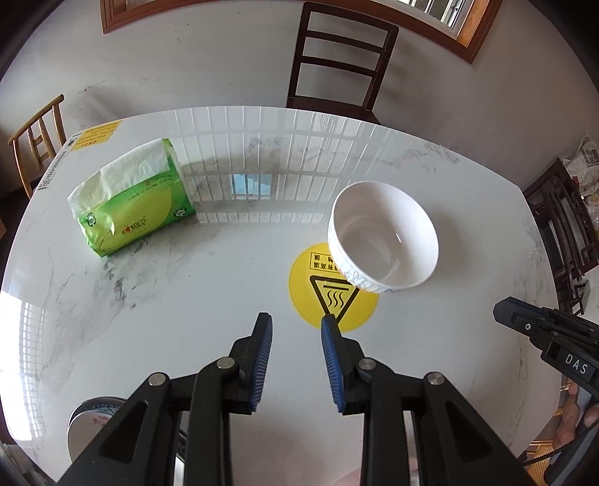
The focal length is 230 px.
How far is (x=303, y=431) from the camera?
0.17 metres

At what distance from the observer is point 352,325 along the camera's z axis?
221mm

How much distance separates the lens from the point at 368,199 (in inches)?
9.01

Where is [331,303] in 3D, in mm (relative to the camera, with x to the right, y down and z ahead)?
(37, 46, 228)

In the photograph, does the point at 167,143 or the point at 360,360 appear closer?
the point at 360,360

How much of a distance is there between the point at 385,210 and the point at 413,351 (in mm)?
162

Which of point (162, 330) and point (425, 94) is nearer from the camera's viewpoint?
point (162, 330)

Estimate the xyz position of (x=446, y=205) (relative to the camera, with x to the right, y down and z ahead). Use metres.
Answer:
(0.254, -0.089, 0.319)

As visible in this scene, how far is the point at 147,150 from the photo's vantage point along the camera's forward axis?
0.17 metres

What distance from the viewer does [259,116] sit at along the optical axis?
34.0cm

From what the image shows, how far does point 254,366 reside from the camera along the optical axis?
7.8cm

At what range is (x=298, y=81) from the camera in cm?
73.4

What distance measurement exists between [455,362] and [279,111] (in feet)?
1.57

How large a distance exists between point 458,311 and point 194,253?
0.33 meters

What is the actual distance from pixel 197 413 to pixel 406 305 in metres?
0.24

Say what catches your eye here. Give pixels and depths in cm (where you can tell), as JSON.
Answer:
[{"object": "round yellow warning sticker", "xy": [333, 292], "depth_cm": 23.3}, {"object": "light wooden chair", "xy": [37, 138]}, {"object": "green tissue pack", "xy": [131, 202], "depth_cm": 18.0}, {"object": "dark wooden chair", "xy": [337, 64], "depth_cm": 59.6}, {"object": "plate", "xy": [93, 415]}, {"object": "white bowl", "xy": [383, 236], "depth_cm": 25.6}]

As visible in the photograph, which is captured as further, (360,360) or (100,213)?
(100,213)

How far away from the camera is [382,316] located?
0.23 meters
